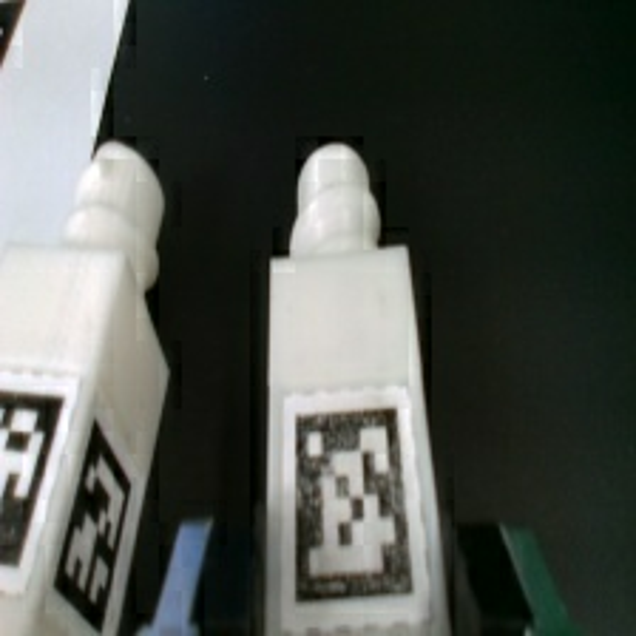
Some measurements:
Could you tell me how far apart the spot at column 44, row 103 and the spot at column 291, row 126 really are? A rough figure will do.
9 centimetres
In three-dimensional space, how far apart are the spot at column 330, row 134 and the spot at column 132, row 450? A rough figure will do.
9 centimetres
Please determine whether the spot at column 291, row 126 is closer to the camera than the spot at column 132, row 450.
No
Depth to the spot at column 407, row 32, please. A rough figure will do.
17 centimetres
